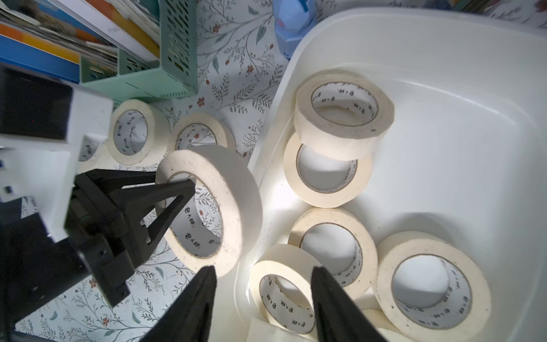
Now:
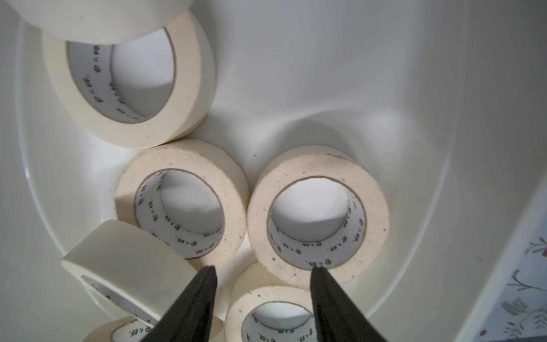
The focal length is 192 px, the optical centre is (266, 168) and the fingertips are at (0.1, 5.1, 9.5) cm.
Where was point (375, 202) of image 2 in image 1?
[479, 285]
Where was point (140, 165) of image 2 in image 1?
[315, 216]
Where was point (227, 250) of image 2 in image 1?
[358, 289]
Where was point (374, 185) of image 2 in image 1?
[479, 273]
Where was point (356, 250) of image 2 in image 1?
[462, 320]
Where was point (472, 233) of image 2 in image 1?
out of view
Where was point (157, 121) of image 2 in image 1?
[335, 195]
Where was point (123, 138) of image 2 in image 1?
[311, 198]
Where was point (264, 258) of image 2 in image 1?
[384, 304]
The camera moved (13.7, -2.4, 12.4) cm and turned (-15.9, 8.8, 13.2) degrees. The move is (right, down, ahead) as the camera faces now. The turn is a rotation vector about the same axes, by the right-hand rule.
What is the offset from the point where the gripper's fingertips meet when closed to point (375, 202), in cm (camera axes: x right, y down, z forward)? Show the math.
Match in image 1: (479, 285)
Lens distortion: small
With the camera's turn undone = (479, 285) rotated by (15.9, -8.8, -13.2) degrees = (420, 175)
Parallax in x = 420 - 375 = 45 px
Pixels from centre = 420 - 266 = 154 px
Depth = (focal length * move right - pixels from centre * move ahead) / parallax = (192 * 13.7 - 154 * 12.4) / 45 = (2630.4 - 1909.6) / 45 = 720.8 / 45 = 16.0 cm
Right of the camera ~ 9.1 cm
Down from the camera ~ 2.6 cm
From the fingertips = (right, down, depth) - fingertips = (9.1, 2.6, 16.0) - (0.1, 5.1, 9.5) = (9.0, -2.5, 6.5) cm
Between the fingers? no
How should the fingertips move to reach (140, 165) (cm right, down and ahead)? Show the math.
Match in image 1: (315, 216)
Lens distortion: small
With the camera's turn undone = (315, 216) rotated by (15.9, -8.8, -13.2) degrees = (287, 153)
Parallax in x = 287 - 140 = 147 px
Pixels from centre = 287 - 266 = 21 px
Depth = (focal length * move right - pixels from centre * move ahead) / parallax = (192 * 13.7 - 21 * 12.4) / 147 = (2630.4 - 260.4) / 147 = 2370 / 147 = 16.1 cm
Right of the camera = (x - centre x) * depth / focal length = (140 - 266) * 16.1 / 192 = -10.6 cm
Down from the camera = (y - centre y) * depth / focal length = (165 - 168) * 16.1 / 192 = -0.3 cm
From the fingertips = (right, down, depth) - fingertips = (-10.6, -0.3, 16.1) - (0.1, 5.1, 9.5) = (-10.7, -5.4, 6.6) cm
Between the fingers? no
